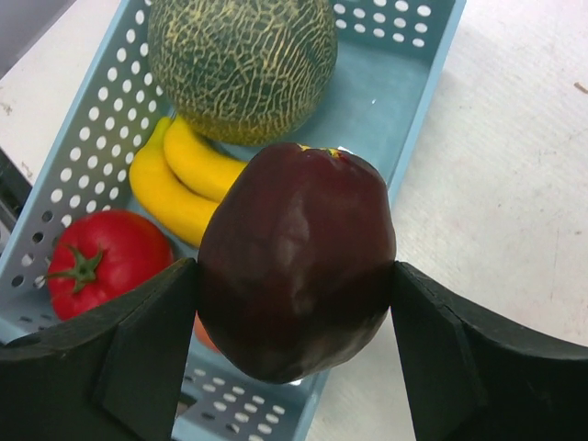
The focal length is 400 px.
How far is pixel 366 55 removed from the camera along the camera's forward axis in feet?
1.009

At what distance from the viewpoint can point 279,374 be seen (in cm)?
12.8

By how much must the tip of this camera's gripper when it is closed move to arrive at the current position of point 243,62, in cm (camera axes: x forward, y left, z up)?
(6.0, 2.6, 10.1)

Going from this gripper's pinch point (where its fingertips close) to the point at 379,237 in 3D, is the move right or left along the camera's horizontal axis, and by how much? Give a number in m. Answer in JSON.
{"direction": "right", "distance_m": 0.028}

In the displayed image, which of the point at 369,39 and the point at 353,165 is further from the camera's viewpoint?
the point at 369,39

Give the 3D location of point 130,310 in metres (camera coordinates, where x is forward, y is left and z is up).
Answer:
(0.094, 0.038, -0.021)

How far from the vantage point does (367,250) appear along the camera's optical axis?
128 millimetres

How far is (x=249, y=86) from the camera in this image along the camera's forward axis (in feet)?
0.711

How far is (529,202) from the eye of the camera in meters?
0.271

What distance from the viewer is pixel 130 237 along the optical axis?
0.846 feet

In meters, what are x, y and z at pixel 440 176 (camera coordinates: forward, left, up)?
(0.286, -0.106, 0.032)

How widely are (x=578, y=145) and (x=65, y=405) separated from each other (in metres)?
0.324

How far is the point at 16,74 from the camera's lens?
37.7 centimetres

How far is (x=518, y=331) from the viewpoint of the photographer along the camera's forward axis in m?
0.081

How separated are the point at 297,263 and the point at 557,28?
0.302 metres

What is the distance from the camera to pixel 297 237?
0.384ft

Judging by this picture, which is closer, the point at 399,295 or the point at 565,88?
the point at 399,295

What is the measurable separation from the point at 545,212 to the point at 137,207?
302mm

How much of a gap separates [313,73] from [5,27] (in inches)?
13.94

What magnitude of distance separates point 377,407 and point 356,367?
29 millimetres

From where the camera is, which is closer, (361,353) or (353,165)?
(353,165)

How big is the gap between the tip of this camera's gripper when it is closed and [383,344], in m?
0.155

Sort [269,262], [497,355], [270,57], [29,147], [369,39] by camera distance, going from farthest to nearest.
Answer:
[29,147] → [369,39] → [270,57] → [269,262] → [497,355]

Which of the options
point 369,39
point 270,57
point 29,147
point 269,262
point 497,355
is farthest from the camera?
point 29,147

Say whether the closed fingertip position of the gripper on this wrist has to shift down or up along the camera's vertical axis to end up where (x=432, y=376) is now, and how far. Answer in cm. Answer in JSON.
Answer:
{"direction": "down", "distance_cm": 2.2}

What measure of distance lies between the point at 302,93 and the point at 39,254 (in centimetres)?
20.0

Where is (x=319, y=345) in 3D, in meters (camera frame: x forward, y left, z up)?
(0.126, -0.008, -0.040)
